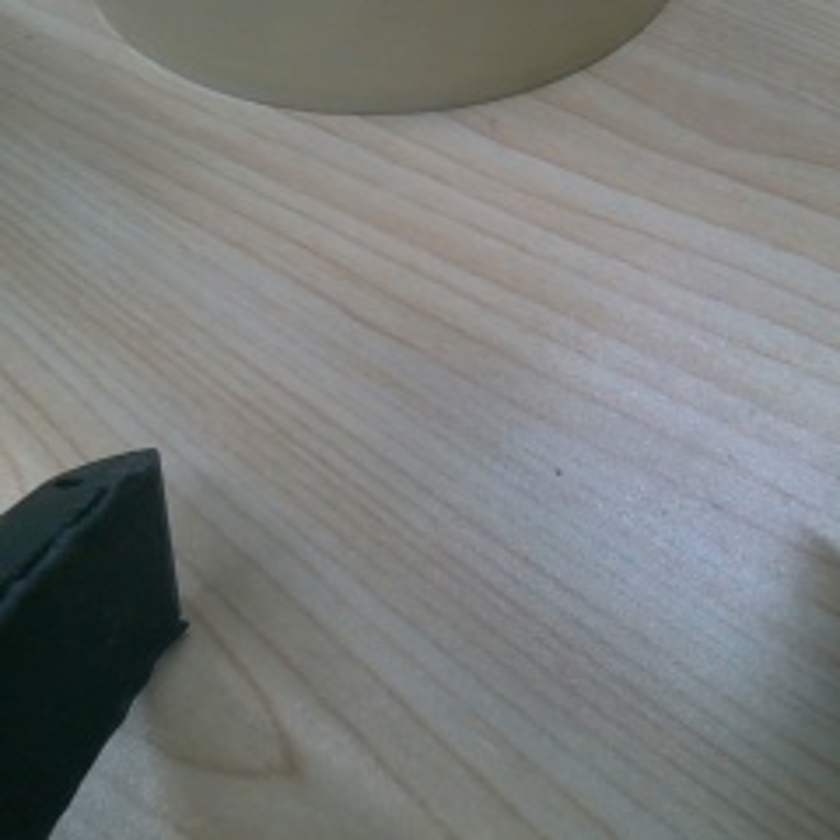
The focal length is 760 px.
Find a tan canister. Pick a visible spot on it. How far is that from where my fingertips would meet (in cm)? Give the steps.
Where the fingertips would meet: at (520, 463), depth ≈ 11.2 cm
Tan canister: at (355, 57), depth ≈ 13.0 cm
Forward = object depth - fingertip depth = 13.0 - 11.2 = 1.8 cm
Right of the fingertips ≈ -2.7 cm
Down from the fingertips ≈ -6.9 cm
Total distance = √(forward² + right² + down²) = √(1.8² + (-2.7)² + (-6.9)²) = 7.6 cm
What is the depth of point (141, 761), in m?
0.089
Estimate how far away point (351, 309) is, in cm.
11.9
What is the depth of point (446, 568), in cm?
10.0
